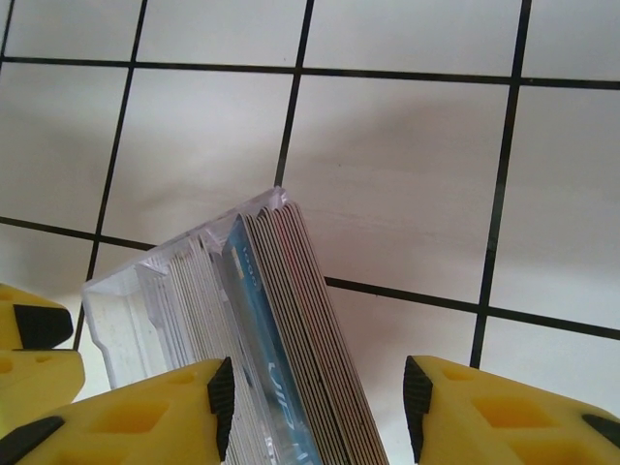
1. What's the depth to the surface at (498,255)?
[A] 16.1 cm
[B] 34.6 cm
[A] 16.1 cm
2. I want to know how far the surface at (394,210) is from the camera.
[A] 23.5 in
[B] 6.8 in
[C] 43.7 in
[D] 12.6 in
[B] 6.8 in
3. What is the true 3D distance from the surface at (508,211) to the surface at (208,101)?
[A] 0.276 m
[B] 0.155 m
[B] 0.155 m
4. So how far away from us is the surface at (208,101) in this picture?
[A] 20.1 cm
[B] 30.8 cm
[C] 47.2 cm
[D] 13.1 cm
[A] 20.1 cm
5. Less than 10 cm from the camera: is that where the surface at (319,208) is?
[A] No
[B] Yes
[A] No
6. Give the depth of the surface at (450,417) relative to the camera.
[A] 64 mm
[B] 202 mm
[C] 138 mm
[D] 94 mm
[A] 64 mm
